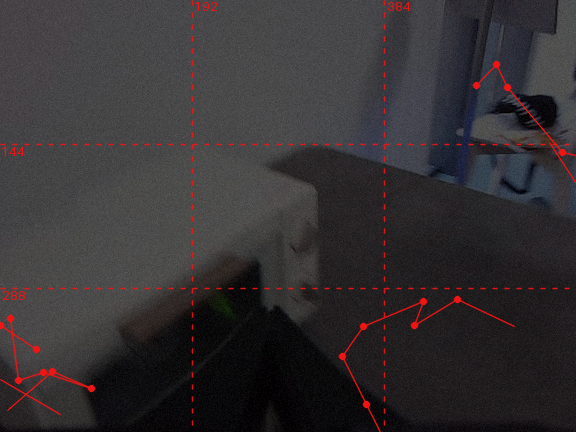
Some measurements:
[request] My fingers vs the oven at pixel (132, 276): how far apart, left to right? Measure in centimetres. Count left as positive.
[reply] 12.5
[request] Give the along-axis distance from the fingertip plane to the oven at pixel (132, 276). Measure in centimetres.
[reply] 32.9
